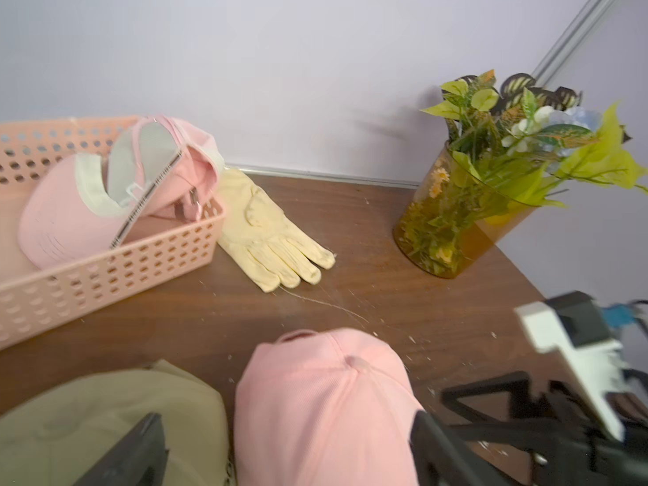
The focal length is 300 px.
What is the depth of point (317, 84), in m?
0.50
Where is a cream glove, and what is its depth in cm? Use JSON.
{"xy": [270, 248], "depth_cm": 41.8}
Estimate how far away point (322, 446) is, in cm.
17.7
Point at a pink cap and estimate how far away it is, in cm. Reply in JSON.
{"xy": [328, 406], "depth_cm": 19.0}
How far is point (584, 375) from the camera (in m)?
0.21
